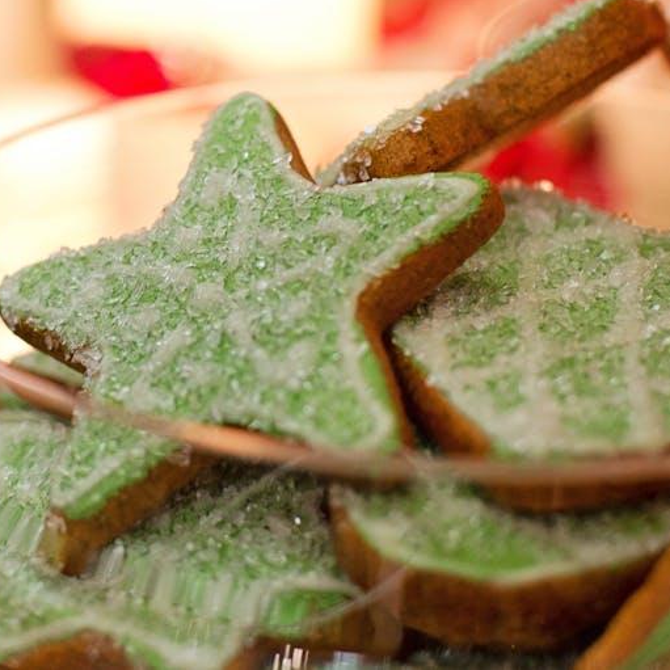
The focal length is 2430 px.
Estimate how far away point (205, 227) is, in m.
0.35
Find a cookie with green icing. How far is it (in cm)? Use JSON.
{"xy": [616, 325], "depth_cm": 33.0}
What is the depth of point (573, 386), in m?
0.31
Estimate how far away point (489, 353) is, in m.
0.32
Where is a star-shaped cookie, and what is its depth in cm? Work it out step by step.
Location: (237, 311)
Opposite edges: (54, 487), (470, 175)
Size in the image = √((470 - 54)² + (487 - 175)²) = 520 px
Real size ≈ 7.1 cm
Depth = focal length · real size / size in the image = 2430 · 7.1 / 520 = 33.2 cm
